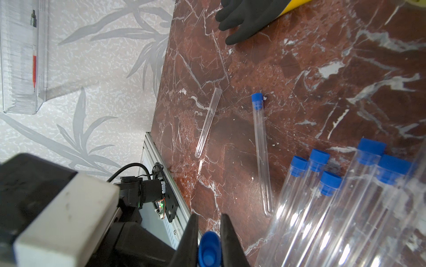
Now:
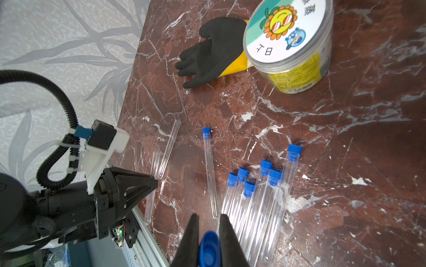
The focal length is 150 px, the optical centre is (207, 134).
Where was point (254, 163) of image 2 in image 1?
[341, 143]
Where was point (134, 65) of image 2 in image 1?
[170, 34]
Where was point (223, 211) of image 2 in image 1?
[280, 207]
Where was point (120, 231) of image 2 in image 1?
[161, 205]
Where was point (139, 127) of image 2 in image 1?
[176, 101]
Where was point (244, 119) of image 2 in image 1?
[325, 75]
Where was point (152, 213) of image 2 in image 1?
[190, 193]
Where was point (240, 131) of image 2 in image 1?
[315, 94]
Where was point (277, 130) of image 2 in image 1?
[402, 85]
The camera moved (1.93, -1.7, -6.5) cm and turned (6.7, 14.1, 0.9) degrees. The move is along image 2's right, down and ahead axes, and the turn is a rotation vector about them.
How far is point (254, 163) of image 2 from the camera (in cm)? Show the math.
Same point in image 1: (341, 143)
Lens distortion: small
Corrected for the turn = (341, 143) rotated by (-6.7, -14.1, -0.9) degrees = (287, 156)
Shift in x = 287 - 254 = 33 px
Pixels from centre = 287 - 207 = 80 px
Depth = (focal length × move right - pixels from centre × move ahead) / shift = (150 × 1.93 - 80 × (-6.5)) / 33 = (289.5 - (-520)) / 33 = 809.5 / 33 = 24.5 cm
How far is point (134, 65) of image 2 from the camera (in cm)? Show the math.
Same point in image 1: (170, 34)
Lens distortion: small, but non-square pixels can throw off triangulation
Estimated depth ≈ 58.4 cm
